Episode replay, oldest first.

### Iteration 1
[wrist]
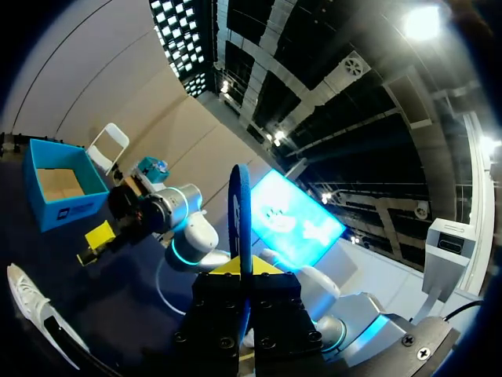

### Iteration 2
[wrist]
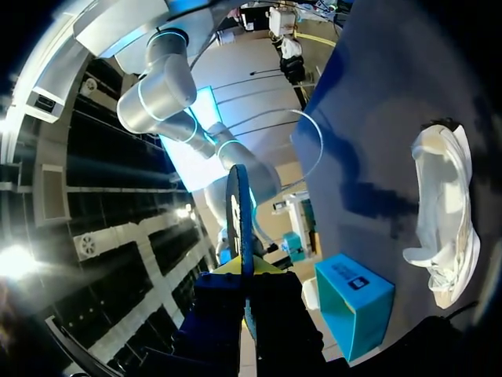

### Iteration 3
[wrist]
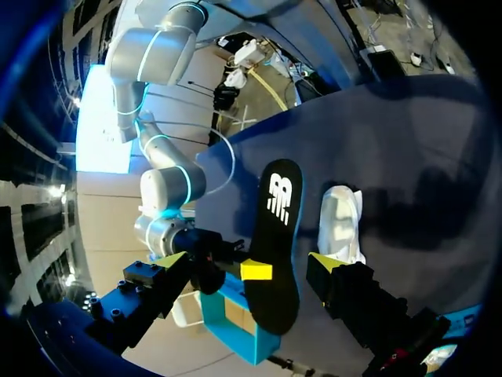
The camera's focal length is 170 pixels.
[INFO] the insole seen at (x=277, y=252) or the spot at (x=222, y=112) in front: the insole seen at (x=277, y=252)
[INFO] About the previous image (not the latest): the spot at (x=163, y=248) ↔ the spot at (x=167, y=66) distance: 6.2 metres
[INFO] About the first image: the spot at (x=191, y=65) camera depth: 5.3 metres
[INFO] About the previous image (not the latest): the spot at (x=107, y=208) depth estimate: 3.5 metres
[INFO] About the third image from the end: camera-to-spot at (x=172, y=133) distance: 2.2 metres
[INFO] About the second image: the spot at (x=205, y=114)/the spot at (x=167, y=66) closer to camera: the spot at (x=167, y=66)
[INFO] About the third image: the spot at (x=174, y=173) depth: 0.4 metres
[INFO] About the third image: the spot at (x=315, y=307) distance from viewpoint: 0.4 metres
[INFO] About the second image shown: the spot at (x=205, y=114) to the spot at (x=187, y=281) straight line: 6.4 metres
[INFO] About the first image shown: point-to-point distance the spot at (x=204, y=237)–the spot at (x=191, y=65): 7.9 metres
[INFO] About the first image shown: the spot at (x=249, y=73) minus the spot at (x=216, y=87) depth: -2.2 metres
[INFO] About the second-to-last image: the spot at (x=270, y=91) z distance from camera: 2.0 metres
